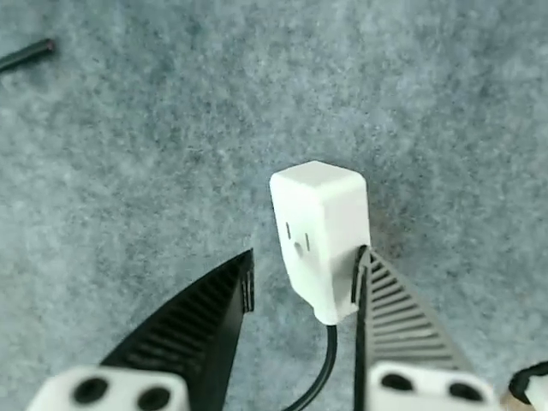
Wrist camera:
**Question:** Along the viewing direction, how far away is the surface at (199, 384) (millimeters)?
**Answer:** About 79 millimeters from the camera.

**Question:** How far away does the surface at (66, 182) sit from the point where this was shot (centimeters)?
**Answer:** Around 14.8 centimeters.

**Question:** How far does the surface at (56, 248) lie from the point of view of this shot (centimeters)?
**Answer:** 16.0 centimeters, roughly.

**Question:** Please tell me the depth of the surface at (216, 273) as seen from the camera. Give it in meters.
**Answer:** 0.117 meters from the camera.

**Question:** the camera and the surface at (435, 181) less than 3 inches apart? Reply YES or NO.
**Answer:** NO

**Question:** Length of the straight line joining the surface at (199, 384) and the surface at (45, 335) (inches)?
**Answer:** It comes to 5.4 inches.

